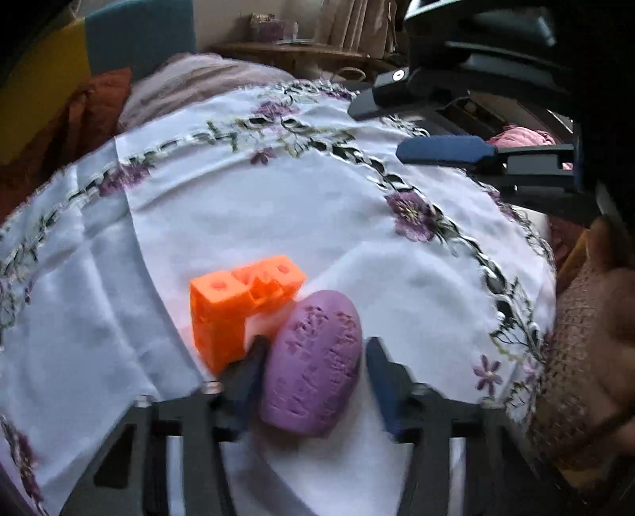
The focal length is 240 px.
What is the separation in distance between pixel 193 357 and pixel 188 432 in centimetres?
6.4

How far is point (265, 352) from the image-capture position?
0.10 meters

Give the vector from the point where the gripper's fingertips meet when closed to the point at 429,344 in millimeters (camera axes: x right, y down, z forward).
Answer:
(70, 7, 4)

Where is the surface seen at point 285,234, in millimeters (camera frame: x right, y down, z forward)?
(-21, -29, 164)

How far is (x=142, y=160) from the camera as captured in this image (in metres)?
0.18

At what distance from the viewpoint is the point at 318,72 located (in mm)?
702

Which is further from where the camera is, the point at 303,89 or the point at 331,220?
the point at 303,89

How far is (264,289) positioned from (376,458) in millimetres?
103

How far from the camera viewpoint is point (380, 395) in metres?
0.08

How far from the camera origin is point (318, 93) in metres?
0.33

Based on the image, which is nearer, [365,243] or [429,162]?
[429,162]

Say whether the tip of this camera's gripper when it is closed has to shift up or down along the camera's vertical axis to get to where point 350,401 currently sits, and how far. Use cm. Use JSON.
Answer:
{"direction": "down", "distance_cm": 2.9}

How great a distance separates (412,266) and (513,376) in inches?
4.65

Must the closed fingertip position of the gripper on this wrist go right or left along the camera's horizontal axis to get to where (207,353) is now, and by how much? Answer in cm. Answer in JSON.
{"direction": "left", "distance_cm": 5.1}

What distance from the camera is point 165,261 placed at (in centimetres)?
13.7

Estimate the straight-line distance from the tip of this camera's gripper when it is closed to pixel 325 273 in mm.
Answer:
44

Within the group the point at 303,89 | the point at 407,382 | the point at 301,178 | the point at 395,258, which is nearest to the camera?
the point at 407,382

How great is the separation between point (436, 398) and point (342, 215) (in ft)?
0.47

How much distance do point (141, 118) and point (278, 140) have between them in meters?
0.33

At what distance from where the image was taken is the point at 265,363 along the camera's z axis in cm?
10.0

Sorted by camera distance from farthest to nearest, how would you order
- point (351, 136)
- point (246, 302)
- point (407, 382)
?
point (351, 136) → point (246, 302) → point (407, 382)

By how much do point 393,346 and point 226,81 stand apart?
20.30 inches

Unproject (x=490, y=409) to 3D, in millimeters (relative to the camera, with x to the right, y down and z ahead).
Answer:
(59, 44, 57)

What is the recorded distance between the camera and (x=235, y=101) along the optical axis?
27.3 centimetres

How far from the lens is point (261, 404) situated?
90 millimetres

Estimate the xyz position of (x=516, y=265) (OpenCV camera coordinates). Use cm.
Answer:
(20.5, -1.2, 18.7)

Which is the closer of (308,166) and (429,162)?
(429,162)
